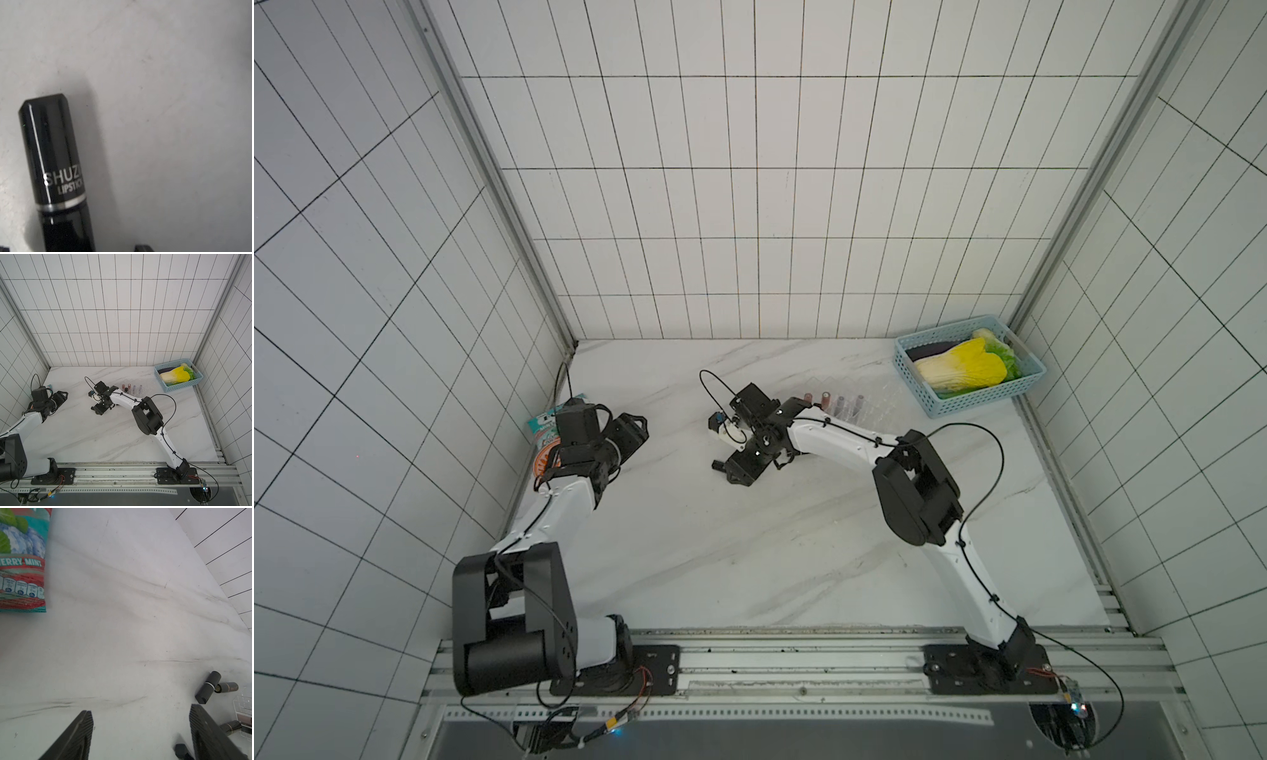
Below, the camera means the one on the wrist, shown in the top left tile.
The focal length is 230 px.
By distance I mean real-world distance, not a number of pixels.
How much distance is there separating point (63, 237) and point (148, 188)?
3.8 cm

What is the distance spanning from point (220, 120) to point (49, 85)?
0.070 m

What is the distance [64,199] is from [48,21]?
7.0 centimetres

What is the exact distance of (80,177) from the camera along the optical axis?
9.0 centimetres

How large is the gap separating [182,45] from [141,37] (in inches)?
0.62

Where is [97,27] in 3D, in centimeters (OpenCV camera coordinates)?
(-1.3, -3.9, 9.7)

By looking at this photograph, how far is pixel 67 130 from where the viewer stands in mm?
87

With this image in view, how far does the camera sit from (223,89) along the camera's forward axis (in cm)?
9.9

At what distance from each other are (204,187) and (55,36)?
8.3cm

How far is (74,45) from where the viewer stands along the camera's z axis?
9.7 centimetres

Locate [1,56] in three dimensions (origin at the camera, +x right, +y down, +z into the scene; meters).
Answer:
(-0.057, -0.030, 0.097)

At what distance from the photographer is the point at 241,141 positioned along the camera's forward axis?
0.329 feet

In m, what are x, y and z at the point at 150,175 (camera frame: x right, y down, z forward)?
(0.009, 0.019, 0.100)

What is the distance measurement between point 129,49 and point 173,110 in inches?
1.12

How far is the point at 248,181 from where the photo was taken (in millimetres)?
101

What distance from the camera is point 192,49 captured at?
9.8 cm

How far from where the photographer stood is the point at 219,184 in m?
0.101

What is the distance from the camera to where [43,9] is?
0.316ft
